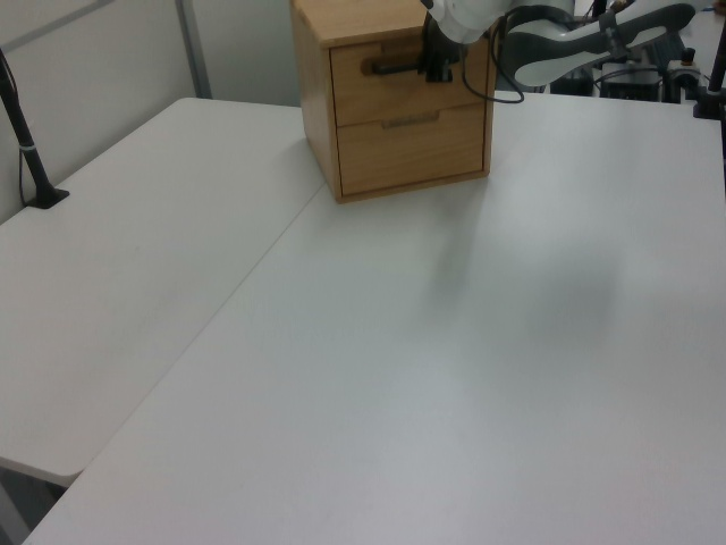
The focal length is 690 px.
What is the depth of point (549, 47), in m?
0.964
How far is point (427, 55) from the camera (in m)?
1.257
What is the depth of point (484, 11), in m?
0.999
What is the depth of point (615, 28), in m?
0.918
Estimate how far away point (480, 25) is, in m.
1.043
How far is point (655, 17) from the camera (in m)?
0.890
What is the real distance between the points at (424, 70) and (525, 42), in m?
0.300
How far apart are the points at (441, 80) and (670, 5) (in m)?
0.396
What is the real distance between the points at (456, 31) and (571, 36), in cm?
18.8
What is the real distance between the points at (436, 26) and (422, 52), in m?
0.135
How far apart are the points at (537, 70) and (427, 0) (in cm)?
21.5
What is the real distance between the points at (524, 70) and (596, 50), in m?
0.099
